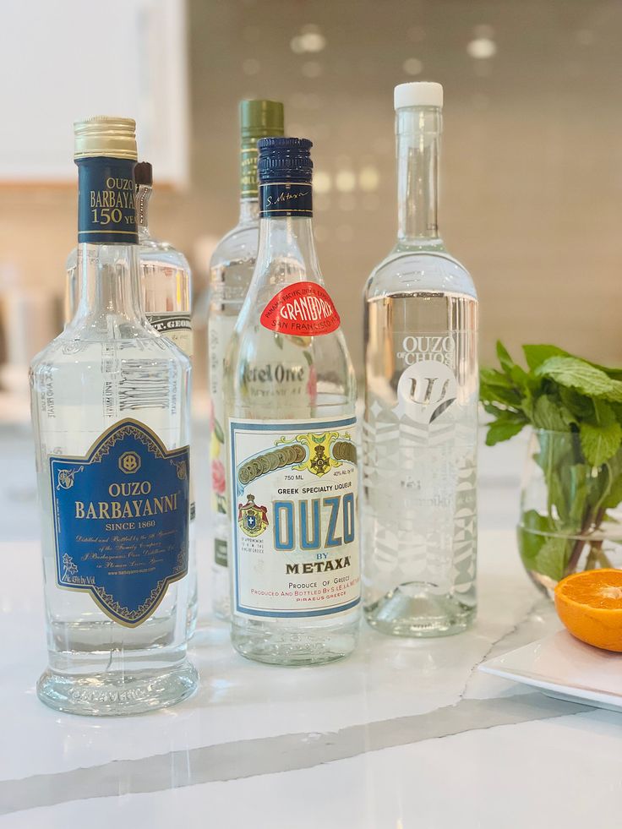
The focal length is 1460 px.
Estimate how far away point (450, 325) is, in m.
0.868
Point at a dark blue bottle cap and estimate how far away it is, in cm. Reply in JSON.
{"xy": [285, 160], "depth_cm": 80.2}
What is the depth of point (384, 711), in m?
0.757
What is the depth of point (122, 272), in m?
0.782
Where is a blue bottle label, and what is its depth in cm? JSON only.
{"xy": [122, 520], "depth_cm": 76.0}
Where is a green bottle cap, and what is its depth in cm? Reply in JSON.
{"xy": [252, 133], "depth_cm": 88.6}
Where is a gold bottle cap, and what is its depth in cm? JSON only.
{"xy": [106, 138], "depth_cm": 74.5}
